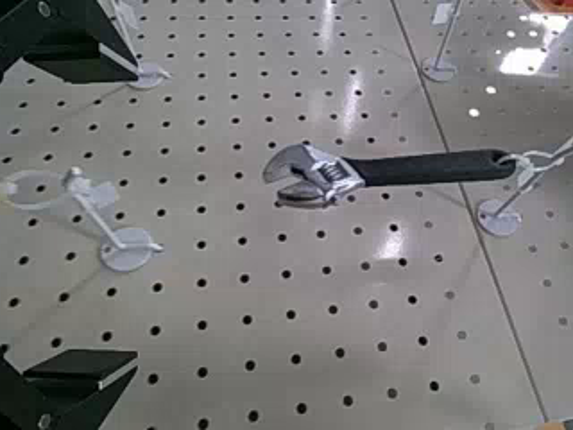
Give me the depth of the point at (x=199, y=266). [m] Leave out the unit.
0.276
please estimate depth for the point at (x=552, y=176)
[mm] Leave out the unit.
325
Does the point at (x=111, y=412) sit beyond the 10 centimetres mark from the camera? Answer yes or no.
Yes
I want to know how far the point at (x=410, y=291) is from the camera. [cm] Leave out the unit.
27.1
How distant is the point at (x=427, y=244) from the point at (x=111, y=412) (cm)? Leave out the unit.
23.4
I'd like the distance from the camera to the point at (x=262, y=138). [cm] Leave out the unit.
33.3
